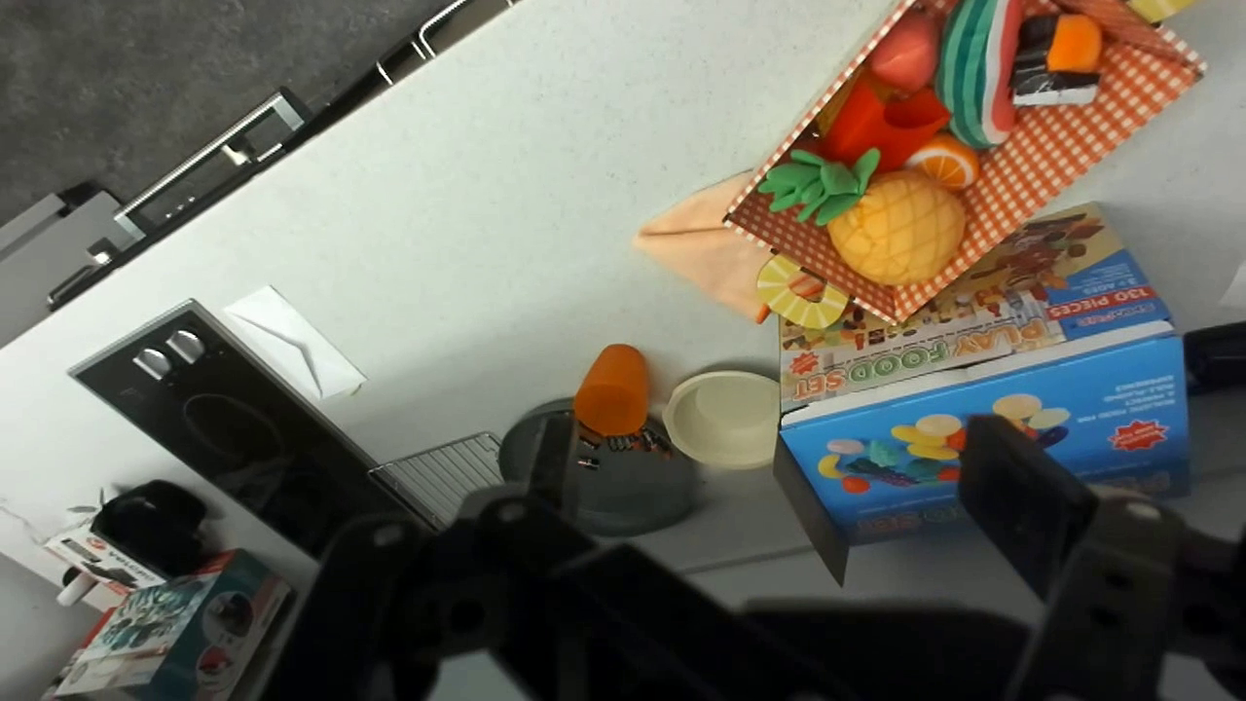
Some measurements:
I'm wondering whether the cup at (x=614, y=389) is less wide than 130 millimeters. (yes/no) yes
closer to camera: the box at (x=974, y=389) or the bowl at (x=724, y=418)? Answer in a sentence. When the box at (x=974, y=389) and the bowl at (x=724, y=418) are compared by distance to the camera, the closer is the box.
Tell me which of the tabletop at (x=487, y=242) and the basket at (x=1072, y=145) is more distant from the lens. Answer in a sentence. Of the two, the tabletop at (x=487, y=242) and the basket at (x=1072, y=145), the farther is the tabletop.
